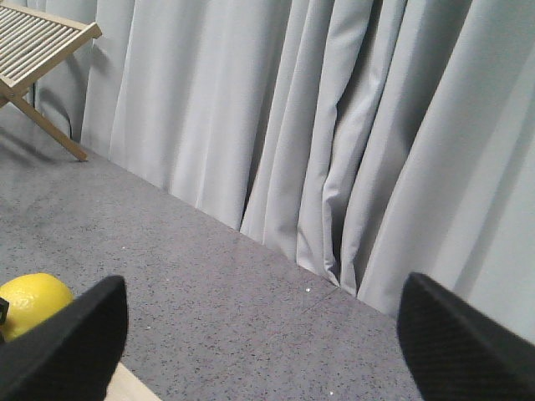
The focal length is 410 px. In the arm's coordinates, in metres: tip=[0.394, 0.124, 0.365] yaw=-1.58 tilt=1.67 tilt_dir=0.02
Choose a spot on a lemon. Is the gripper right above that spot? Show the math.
Lemon: pixel (36, 296)
Going straight down, the gripper lands: below the image
Gap right in the image: about -0.165 m
Gap up in the image: about 0.195 m
Image right, in the arm's axes = (cos(yaw), sin(yaw)) = (cos(-1.58), sin(-1.58)) = (-0.009, -1.000)
Image up, in the arm's axes = (-sin(yaw), cos(yaw)) = (1.000, -0.009)
Move = gap right * image right + gap up * image up = -0.165 * (-0.009, -1.000) + 0.195 * (1.000, -0.009) = (0.196, 0.163) m
Target = tip + move = (0.394, 0.124) + (0.196, 0.163) = (0.590, 0.287) m
Distance to move = sqrt(0.196^2 + 0.163^2) = 0.255 m
Lined up (within 0.02 m)? 0.255 >= 0.02, so no
